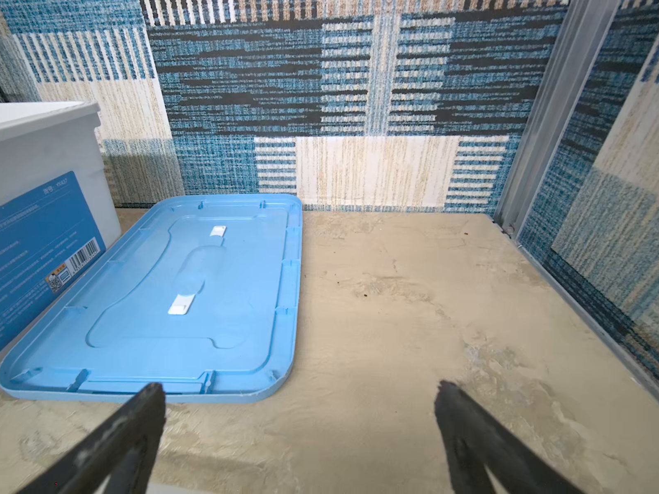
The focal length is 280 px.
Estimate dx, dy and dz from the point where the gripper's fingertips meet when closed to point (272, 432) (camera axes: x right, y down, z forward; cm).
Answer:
(-3.0, 7.4, 10.3)

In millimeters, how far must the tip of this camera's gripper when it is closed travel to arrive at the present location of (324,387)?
144

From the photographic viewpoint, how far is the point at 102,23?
36.4 centimetres

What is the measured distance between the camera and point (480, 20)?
376mm

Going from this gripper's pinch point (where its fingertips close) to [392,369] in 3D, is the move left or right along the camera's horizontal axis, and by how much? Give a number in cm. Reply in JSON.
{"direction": "right", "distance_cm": 6.3}

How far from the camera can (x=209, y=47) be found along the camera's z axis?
0.38 metres

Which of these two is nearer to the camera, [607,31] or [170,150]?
[607,31]

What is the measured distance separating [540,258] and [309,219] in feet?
1.14

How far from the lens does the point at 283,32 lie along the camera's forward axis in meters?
0.38

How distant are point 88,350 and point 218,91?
36.5 cm

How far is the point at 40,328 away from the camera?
0.773ft

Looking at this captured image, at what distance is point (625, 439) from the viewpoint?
0.21 metres

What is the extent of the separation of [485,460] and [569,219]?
1.418 feet

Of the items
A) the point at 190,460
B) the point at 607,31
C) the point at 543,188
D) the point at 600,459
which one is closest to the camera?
the point at 190,460

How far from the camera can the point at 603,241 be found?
1.165 ft

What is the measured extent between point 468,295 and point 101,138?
0.60 meters

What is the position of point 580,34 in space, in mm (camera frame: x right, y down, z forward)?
(298, -239, 366)

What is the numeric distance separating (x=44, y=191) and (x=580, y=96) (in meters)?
0.62

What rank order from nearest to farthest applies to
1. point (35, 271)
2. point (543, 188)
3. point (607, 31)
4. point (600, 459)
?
point (600, 459) → point (35, 271) → point (607, 31) → point (543, 188)

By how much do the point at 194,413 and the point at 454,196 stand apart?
0.47m

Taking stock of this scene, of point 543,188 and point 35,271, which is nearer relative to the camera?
point 35,271

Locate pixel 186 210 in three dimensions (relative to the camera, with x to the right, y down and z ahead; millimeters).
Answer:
(-240, -58, 442)

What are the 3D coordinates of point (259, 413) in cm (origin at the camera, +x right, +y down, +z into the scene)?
(-5.4, 11.7, 20.6)

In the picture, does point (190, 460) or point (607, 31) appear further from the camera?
point (607, 31)

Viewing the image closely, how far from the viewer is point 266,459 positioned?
0.18m

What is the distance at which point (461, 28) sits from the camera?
14.95 inches

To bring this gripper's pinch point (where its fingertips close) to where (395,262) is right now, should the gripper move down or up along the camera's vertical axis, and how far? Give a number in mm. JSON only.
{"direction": "up", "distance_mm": 31}
